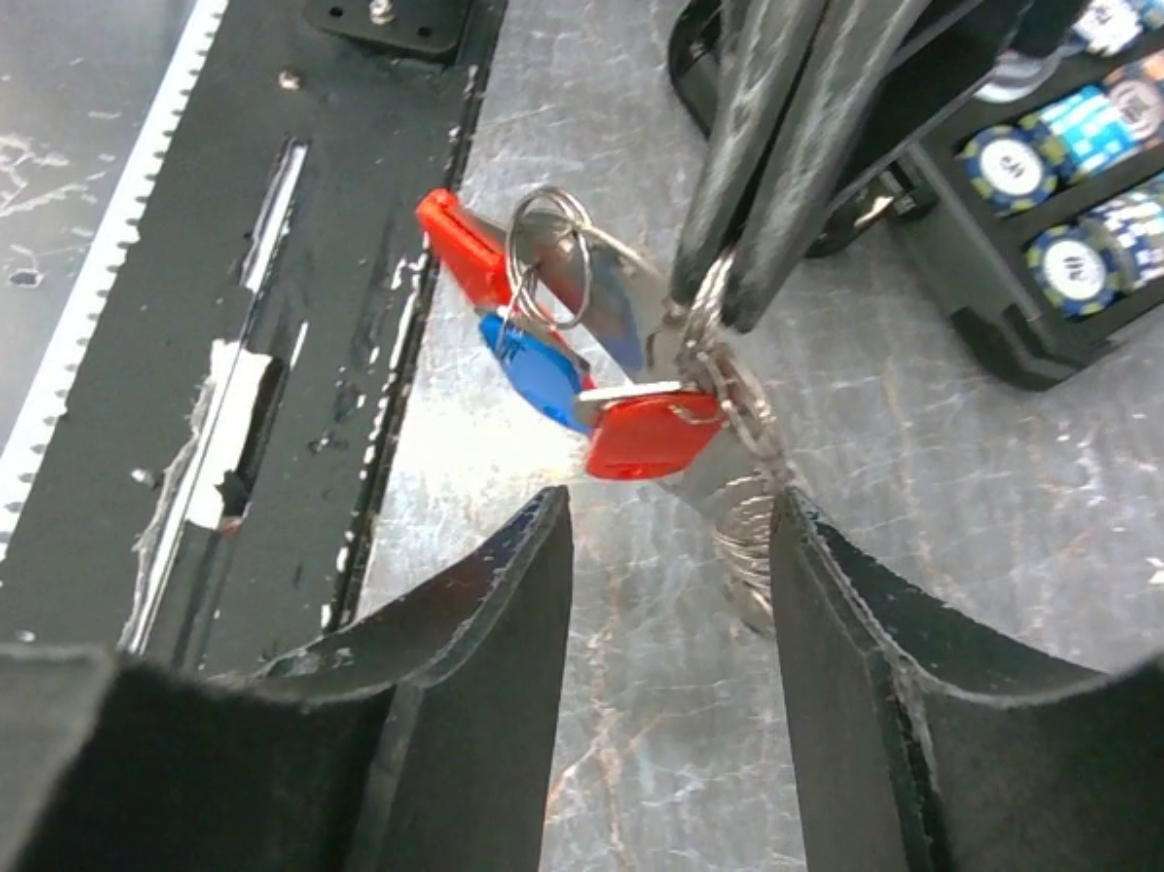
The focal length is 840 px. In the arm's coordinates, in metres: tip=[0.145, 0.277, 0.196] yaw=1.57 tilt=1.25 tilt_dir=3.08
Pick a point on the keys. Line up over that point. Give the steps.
Keys: at (647, 435)
Going straight down, the gripper lands at: (582, 618)
Gap right in the picture ≈ -0.004 m
Gap up in the picture ≈ 0.014 m
Picture right, in the arm's axes = (cos(yaw), sin(yaw)) = (cos(1.57), sin(1.57)) = (0.001, 1.000)
Picture up, in the arm's axes = (-sin(yaw), cos(yaw)) = (-1.000, 0.001)
Move = gap right * picture right + gap up * picture up = -0.004 * (0.001, 1.000) + 0.014 * (-1.000, 0.001) = (-0.014, -0.004) m
Goal = tip + move = (0.145, 0.277) + (-0.014, -0.004) = (0.131, 0.273) m
Distance to move = sqrt((-0.014)^2 + (-0.004)^2) = 0.015 m
Lined up before the move (within 0.02 m)? 0.015 < 0.02, so yes
